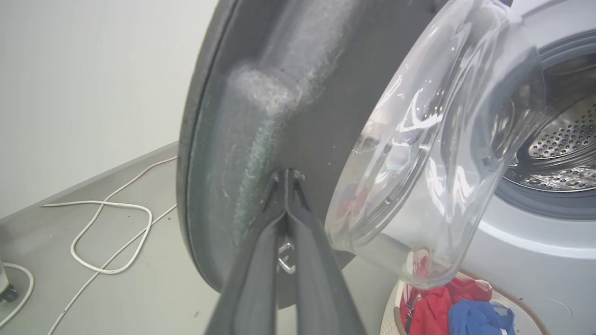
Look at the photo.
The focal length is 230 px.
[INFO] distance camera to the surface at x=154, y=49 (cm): 68.5
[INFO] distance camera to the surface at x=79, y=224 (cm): 66.9
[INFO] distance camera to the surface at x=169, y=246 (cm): 64.1
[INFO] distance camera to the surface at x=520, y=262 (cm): 48.5
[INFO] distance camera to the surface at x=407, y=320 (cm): 47.2
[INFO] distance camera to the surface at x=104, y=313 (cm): 49.2
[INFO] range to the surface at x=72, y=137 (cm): 65.7
